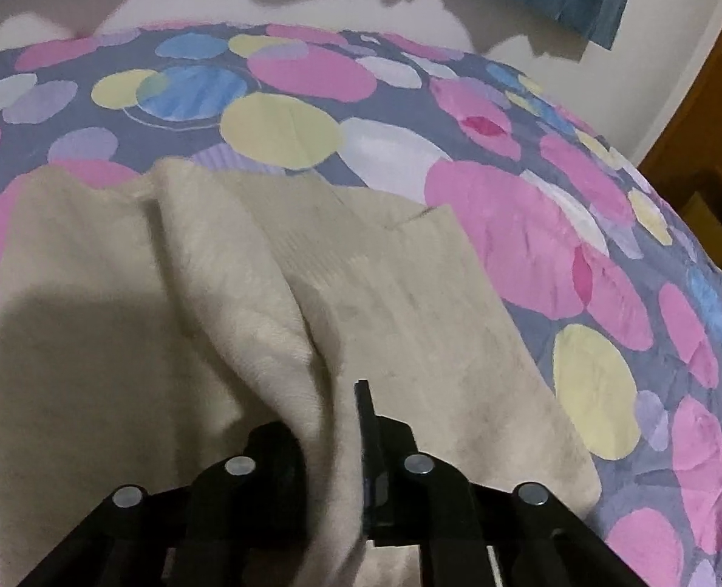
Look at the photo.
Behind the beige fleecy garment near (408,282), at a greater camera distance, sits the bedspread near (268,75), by 122 millimetres.
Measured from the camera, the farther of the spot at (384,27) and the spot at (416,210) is the spot at (384,27).
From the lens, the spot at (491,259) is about 259 millimetres away.
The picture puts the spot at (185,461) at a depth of 123 millimetres.
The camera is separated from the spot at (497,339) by 203 millimetres.
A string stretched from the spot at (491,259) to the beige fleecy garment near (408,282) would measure 84 millimetres.
